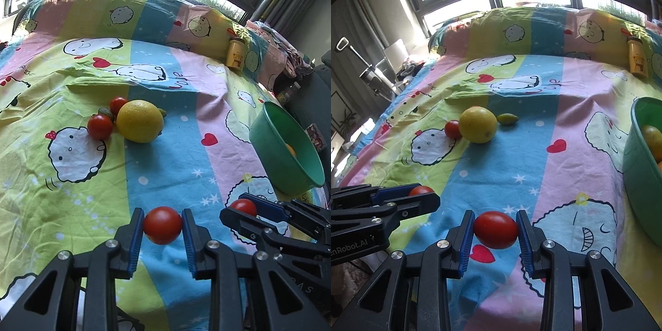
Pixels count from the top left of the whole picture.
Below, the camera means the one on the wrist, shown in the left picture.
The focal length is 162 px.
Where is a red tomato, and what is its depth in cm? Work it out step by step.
Location: (162, 225)
Edge pixels: (149, 211), (176, 238)
Apparent span = √((176 − 149)² + (238 − 211)²) = 38 px
Actual span ≈ 2.7 cm
Distance = focal length × actual span ÷ apparent span = 162 × 2.7 ÷ 38 = 11.5 cm
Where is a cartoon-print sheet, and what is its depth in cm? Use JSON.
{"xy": [164, 164], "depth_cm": 20.4}
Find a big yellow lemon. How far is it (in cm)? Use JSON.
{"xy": [140, 121], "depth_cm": 17.0}
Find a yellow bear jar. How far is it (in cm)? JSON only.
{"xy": [235, 54], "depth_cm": 43.6}
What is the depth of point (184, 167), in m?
0.211
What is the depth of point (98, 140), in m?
0.191
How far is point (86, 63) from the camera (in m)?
0.234
